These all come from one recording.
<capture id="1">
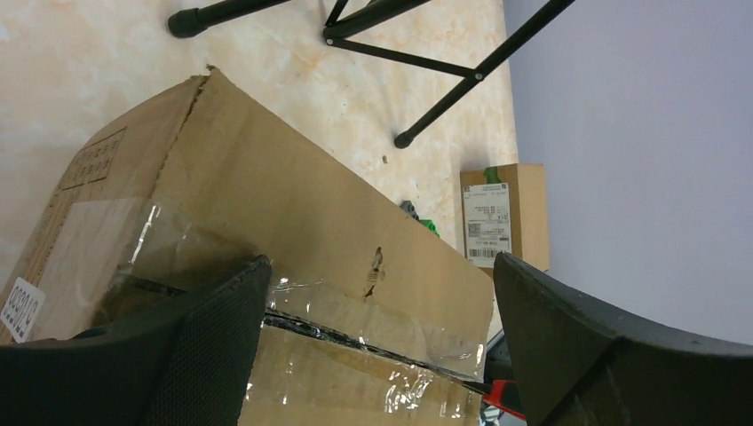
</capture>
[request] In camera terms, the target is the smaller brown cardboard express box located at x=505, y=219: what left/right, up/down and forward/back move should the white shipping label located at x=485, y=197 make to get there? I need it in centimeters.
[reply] Right by 2.6 cm; down by 3.4 cm; back by 1.9 cm.
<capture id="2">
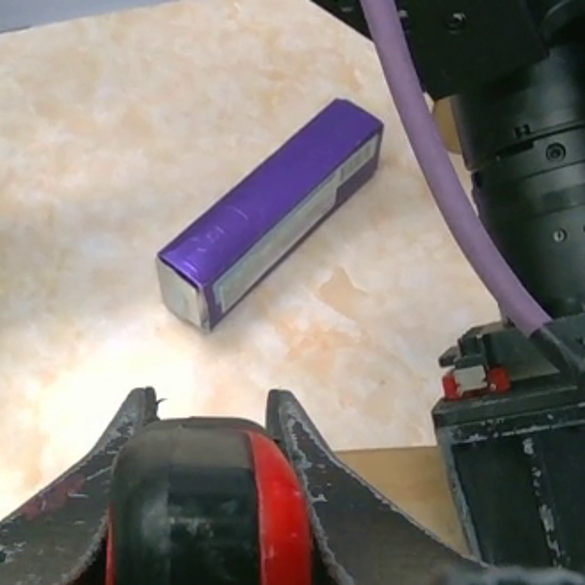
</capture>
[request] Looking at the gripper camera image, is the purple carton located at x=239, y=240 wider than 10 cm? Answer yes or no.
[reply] No.
